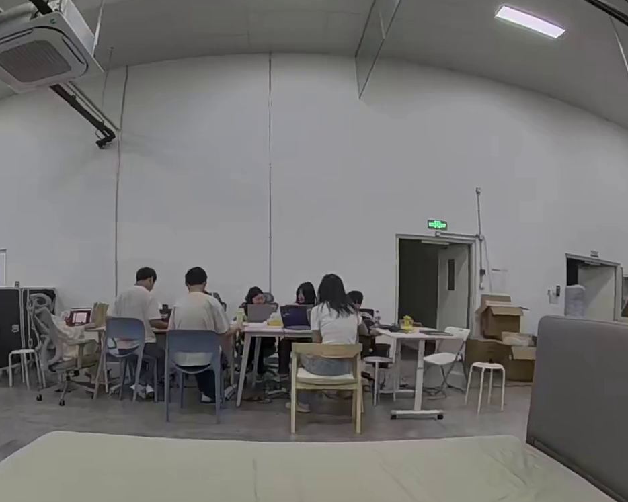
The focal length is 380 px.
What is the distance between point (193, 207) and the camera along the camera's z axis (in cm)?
607.0

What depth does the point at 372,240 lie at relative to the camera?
6332 mm

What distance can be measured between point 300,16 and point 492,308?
5553 mm

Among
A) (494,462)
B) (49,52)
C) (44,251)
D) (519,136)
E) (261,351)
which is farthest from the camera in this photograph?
(519,136)

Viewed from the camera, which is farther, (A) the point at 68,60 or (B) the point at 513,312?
(B) the point at 513,312

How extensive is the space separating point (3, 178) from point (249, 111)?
4.85 metres

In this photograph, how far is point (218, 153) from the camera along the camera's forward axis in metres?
6.22

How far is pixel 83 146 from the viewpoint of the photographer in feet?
19.68

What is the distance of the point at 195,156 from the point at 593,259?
26.152 ft

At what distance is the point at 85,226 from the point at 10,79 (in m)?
3.47

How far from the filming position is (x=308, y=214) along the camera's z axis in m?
6.26

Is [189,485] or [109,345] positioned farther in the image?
[109,345]

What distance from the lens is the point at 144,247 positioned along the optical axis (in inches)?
232.23

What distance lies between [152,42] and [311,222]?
420.5 cm

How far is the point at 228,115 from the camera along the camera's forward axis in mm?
6330

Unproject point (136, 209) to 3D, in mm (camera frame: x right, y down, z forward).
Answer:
(-2893, -810, 5965)

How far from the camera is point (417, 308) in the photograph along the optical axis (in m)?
7.21

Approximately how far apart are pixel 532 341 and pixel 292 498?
5.61 m

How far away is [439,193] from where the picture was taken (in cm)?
657.9

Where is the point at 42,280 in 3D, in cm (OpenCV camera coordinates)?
(-474.7, 26.5, 562.1)

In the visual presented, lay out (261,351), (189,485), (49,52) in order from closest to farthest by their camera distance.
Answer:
(189,485) → (49,52) → (261,351)

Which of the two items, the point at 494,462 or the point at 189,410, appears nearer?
the point at 494,462

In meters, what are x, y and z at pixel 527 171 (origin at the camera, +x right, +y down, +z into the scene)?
(4.163, -1.774, 6.880)
